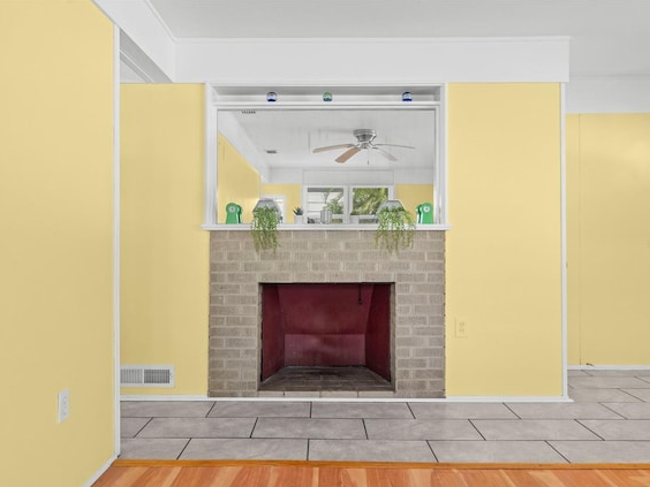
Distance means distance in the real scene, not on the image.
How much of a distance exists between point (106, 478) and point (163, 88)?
2.38 m

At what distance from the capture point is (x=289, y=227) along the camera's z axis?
3135 mm

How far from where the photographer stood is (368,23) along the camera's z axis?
2.95 m

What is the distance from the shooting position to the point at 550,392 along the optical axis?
123 inches

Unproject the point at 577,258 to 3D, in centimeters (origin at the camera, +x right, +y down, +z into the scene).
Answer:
(215, 13, 396)

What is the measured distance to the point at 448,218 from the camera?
3147 mm

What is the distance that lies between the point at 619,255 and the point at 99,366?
400 centimetres

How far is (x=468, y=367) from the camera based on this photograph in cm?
313

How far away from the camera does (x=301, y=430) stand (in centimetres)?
259

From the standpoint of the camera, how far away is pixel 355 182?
316 cm

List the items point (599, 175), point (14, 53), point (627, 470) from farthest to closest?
point (599, 175) → point (627, 470) → point (14, 53)

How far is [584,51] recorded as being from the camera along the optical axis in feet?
11.1

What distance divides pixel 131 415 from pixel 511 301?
2546 millimetres

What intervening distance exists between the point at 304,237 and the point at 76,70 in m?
1.67

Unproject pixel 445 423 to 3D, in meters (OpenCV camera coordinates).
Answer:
(0.70, 1.05, 2.71)

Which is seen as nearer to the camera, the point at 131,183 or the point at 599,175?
the point at 131,183

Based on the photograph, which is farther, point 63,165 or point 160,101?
point 160,101

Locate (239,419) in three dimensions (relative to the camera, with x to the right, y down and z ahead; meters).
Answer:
(-0.51, 1.05, 2.75)

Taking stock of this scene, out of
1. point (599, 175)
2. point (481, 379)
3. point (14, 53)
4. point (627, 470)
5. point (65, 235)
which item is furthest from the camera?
point (599, 175)

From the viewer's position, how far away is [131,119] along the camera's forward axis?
3.14 meters

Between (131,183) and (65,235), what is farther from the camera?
(131,183)

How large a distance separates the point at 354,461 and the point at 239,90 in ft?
8.09

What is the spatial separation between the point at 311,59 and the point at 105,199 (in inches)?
68.1
